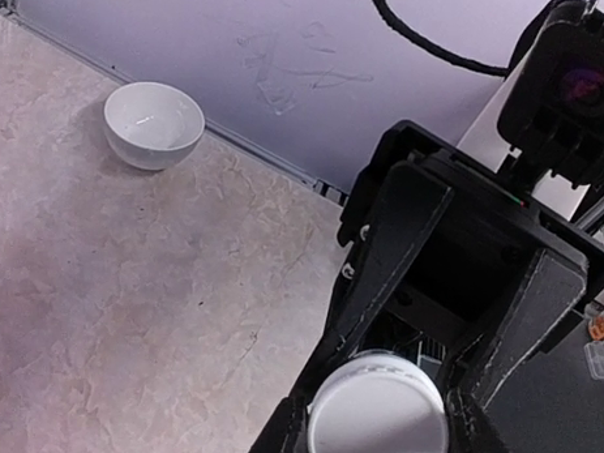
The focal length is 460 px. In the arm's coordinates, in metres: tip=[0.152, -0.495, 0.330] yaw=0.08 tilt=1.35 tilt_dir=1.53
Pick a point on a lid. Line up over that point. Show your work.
Lid: at (376, 424)
Spot straight below the gripper: (376, 415)
Gap right in the picture ~ -0.007 m
Gap up in the picture ~ -0.007 m
Picture right, in the arm's axes = (cos(yaw), sin(yaw)) = (cos(0.08), sin(0.08)) = (0.997, 0.080)
Picture up, in the arm's axes = (-sin(yaw), cos(yaw)) = (-0.080, 0.997)
Move = gap right * picture right + gap up * picture up = -0.007 * (0.997, 0.080) + (-0.007) * (-0.080, 0.997) = (-0.006, -0.008) m
New position = tip + move = (0.152, -0.495) + (-0.006, -0.008) = (0.146, -0.503) m
Length of the move = sqrt((-0.006)**2 + (-0.008)**2) = 0.010 m
Lined up to begin with (within 0.02 m)? 0.010 < 0.02, so yes
